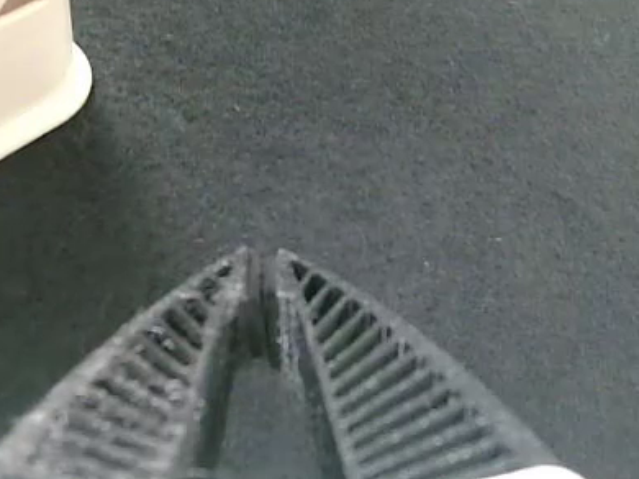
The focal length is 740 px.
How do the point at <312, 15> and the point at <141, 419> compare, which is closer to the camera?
the point at <141, 419>
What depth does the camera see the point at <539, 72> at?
roughly 25.3 centimeters
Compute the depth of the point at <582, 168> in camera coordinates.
roughly 23.7 centimeters
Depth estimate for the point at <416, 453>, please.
roughly 9.2 centimeters
